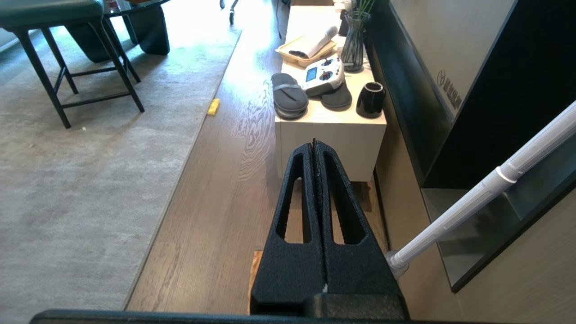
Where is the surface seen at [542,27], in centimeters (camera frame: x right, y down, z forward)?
(46.2, -24.1, 50.1)

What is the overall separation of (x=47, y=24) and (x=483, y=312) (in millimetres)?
1867

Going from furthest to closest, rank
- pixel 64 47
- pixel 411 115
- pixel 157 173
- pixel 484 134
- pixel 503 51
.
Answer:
pixel 64 47 > pixel 157 173 > pixel 411 115 > pixel 484 134 > pixel 503 51

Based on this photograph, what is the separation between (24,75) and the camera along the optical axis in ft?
6.590

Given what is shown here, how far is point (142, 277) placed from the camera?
1.023 m

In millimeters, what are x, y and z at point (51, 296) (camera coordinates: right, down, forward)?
(-803, 460, 975)

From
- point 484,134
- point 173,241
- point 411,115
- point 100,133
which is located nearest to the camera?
point 484,134

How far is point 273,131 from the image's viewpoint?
1.569 meters

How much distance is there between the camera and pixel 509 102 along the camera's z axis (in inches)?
23.83

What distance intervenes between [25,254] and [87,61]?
5.282 ft

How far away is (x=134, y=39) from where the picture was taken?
2287 millimetres

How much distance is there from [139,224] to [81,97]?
1173 mm

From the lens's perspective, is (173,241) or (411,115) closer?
(411,115)

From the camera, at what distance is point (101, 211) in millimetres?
1214

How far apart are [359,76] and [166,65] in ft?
5.027

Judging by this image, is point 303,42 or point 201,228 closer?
point 201,228

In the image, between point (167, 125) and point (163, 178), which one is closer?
point (163, 178)

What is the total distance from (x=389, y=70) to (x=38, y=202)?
1600mm

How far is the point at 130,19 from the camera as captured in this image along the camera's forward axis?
202.3 cm

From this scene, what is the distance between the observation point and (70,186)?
4.292 ft

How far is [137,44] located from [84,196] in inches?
62.22

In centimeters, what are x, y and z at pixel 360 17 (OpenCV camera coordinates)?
(29.3, -56.5, 110.9)

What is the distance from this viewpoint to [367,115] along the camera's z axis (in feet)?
3.263
